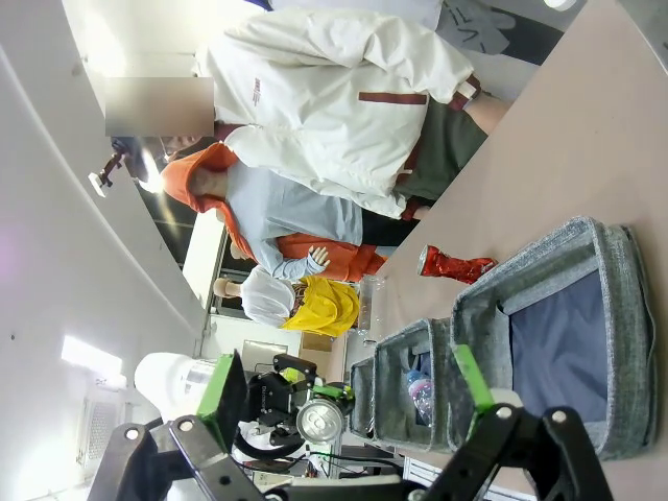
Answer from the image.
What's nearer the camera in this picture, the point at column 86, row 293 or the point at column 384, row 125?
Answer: the point at column 384, row 125
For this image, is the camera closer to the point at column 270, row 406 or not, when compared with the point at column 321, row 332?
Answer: yep
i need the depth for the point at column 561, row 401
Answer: 0.354 meters
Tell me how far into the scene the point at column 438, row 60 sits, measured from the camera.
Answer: 0.665 meters
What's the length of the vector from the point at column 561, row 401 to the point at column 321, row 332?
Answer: 2.327 meters
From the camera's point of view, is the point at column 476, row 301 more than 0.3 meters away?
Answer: yep
